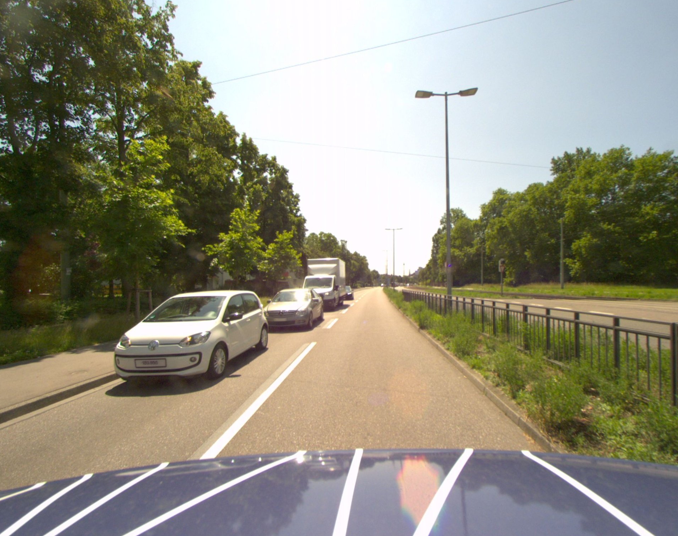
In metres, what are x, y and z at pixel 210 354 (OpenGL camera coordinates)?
(-2.05, -1.39, -5.27)

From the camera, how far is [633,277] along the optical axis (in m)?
46.5

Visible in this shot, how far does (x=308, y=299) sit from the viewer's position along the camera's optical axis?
13226 mm

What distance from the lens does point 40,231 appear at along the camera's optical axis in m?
12.6

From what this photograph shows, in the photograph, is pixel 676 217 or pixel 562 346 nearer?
pixel 562 346

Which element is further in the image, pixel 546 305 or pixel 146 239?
pixel 546 305

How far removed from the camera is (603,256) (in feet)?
166

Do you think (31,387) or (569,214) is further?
(569,214)

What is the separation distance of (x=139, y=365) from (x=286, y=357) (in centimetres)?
320

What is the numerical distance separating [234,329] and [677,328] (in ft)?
46.4

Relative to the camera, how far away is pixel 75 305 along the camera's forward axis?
13.9m

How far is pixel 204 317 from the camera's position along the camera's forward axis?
7.21 m

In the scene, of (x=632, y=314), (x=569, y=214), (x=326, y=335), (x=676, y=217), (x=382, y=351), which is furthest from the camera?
(x=569, y=214)

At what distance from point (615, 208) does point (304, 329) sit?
5992cm

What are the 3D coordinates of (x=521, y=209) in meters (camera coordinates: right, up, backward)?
(34.82, 11.17, -60.34)

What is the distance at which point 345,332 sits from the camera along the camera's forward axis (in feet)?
36.2

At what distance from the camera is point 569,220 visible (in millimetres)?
54319

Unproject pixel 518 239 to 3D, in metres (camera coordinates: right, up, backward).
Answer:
(36.51, 5.72, -63.72)

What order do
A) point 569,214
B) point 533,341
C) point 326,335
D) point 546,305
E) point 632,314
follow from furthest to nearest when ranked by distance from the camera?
point 569,214 > point 546,305 > point 632,314 > point 326,335 > point 533,341

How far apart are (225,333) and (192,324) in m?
1.43

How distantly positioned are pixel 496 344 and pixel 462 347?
852 mm

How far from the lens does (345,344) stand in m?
8.89

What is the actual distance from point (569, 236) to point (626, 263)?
1058cm
